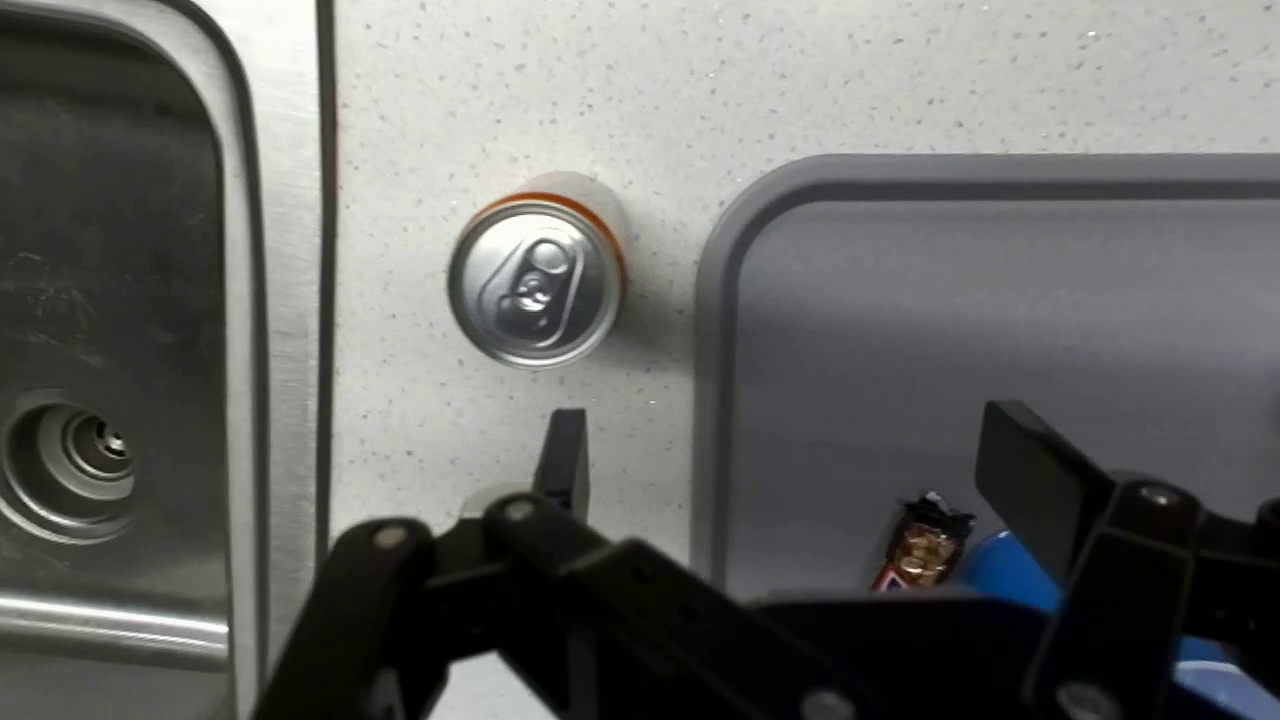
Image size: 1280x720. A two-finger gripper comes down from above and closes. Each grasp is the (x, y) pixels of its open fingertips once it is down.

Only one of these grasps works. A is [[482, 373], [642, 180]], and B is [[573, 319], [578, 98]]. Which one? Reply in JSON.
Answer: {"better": "A", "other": "finger_hits_object"}

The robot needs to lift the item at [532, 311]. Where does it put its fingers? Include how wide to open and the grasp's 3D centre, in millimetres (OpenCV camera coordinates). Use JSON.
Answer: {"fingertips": [[448, 205], [637, 328]], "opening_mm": 77, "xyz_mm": [-35, -29, 253]}

